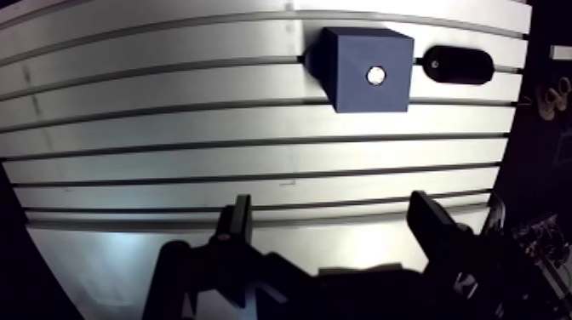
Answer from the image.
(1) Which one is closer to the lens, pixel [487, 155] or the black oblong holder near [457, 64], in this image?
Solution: The black oblong holder near [457, 64] is closer.
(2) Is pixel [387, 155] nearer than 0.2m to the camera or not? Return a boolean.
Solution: false
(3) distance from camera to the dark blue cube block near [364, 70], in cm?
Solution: 28.1cm or so.
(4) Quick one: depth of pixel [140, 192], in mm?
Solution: 427mm from the camera.
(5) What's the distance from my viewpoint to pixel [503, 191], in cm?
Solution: About 166.1cm from the camera.
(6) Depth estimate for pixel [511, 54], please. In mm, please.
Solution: Approximately 332mm.
